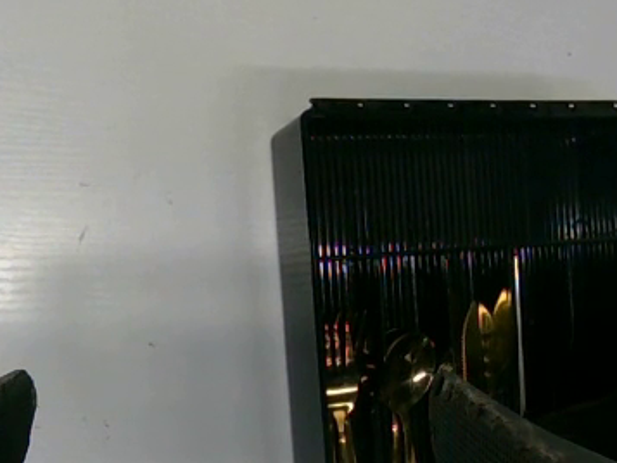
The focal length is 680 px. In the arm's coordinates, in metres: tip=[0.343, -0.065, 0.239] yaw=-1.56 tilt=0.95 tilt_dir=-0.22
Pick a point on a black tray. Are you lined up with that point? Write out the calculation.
Black tray: at (422, 209)
Going straight down, the gripper lands at: (118, 348)
Offset right in the image ~ 0.175 m
Offset up in the image ~ 0.083 m
Image right, in the arm's axes = (cos(yaw), sin(yaw)) = (cos(-1.56), sin(-1.56)) = (0.011, -1.000)
Image up, in the arm's axes = (-sin(yaw), cos(yaw)) = (1.000, 0.011)
Move = offset right * image right + offset up * image up = 0.175 * (0.011, -1.000) + 0.083 * (1.000, 0.011) = (0.085, -0.174) m
New position = tip + move = (0.343, -0.065) + (0.085, -0.174) = (0.428, -0.239) m
Distance to move = sqrt(0.085**2 + (-0.174)**2) = 0.194 m
Lined up (within 0.02 m)? 0.194 >= 0.02, so no
